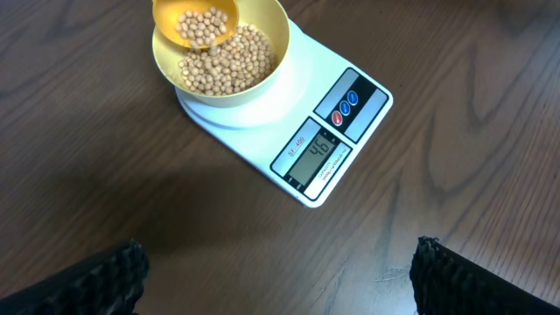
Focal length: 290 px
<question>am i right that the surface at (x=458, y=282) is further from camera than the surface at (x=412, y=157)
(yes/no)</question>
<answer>no</answer>
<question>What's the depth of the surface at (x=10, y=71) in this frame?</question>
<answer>Its depth is about 0.33 metres.</answer>
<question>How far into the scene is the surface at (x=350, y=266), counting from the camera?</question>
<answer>Maybe 0.26 metres.</answer>
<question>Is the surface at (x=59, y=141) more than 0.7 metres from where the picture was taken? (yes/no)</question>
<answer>no</answer>
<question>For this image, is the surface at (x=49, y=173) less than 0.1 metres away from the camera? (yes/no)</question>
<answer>no</answer>
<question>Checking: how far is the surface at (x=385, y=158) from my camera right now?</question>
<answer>Close to 0.30 metres.</answer>
